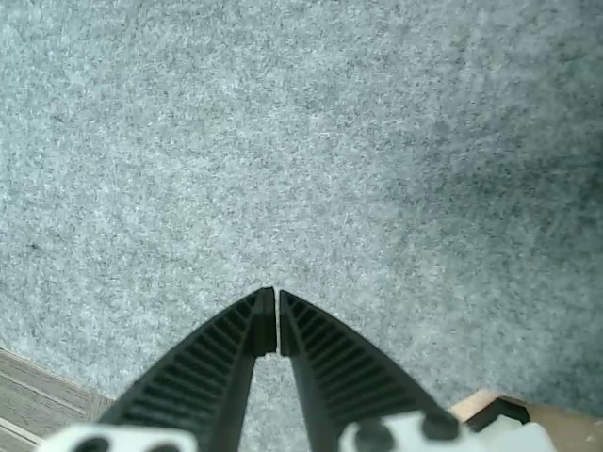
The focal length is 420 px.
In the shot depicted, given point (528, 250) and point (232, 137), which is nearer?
point (528, 250)

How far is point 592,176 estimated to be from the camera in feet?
0.603

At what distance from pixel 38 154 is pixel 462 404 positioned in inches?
10.93

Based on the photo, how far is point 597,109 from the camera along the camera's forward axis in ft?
0.591

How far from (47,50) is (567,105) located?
0.908ft

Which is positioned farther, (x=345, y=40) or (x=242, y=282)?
(x=242, y=282)

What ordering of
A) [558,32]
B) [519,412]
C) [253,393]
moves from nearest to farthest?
[558,32], [519,412], [253,393]

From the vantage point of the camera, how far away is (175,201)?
24.0cm

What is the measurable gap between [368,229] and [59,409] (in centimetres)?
130.3

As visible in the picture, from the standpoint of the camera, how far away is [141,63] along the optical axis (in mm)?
235

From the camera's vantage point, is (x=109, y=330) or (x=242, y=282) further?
(x=109, y=330)

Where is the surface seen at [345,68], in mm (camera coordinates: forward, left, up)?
(206, -22, 76)

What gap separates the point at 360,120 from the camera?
0.207 meters

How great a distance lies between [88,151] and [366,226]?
6.64 inches

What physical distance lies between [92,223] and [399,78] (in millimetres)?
193

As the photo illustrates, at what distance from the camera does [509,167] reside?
0.192 m

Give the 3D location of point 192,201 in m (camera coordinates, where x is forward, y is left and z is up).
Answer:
(0.237, 0.060, 0.014)

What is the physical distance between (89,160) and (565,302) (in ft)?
0.856

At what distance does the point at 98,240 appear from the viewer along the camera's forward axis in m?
0.257

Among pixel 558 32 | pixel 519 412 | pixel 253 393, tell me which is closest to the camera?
pixel 558 32

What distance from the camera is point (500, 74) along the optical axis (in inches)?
7.42

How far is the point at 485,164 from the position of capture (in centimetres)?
19.4

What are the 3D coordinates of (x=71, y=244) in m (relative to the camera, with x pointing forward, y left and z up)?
(0.263, 0.141, -0.011)
